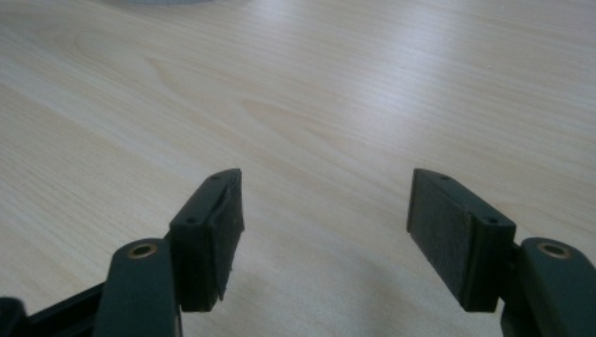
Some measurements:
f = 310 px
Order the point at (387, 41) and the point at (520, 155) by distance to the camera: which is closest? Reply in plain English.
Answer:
The point at (520, 155).
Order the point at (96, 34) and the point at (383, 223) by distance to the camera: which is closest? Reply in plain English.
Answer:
The point at (383, 223).
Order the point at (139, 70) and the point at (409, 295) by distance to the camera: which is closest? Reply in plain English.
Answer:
The point at (409, 295).
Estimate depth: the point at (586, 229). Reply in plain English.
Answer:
The point at (586, 229) sits about 0.14 metres away.
